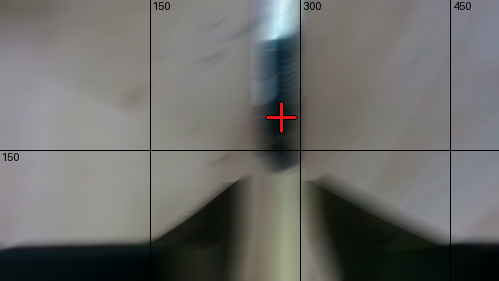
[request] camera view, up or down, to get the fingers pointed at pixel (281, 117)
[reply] Should be up.
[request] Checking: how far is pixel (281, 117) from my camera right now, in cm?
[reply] The camera is 11.3 centimetres from pixel (281, 117).
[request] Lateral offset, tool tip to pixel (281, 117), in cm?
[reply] Roughly 0.3 centimetres to the right.
